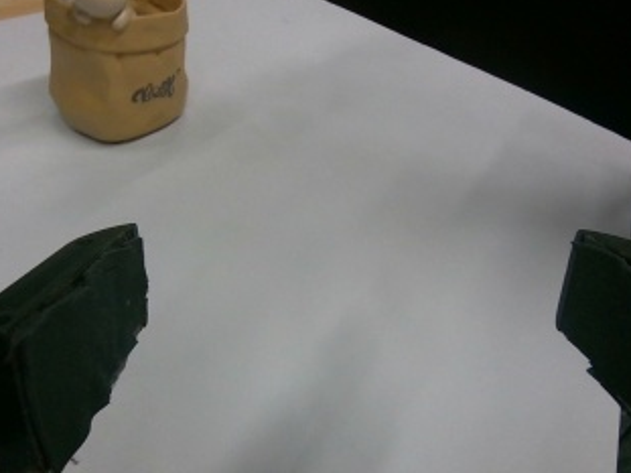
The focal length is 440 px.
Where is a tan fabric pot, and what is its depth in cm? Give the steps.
Pixel: (118, 70)
Opposite edges: (50, 65), (182, 62)
Apparent size = sqrt((182 - 50)^2 + (65 - 62)^2) = 132 px
Actual size: about 7.5 cm
Distance = focal length * actual size / apparent size = 440 * 7.5 / 132 = 25.0 cm
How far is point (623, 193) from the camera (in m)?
0.377
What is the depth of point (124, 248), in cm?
8.2
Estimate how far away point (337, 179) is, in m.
0.303
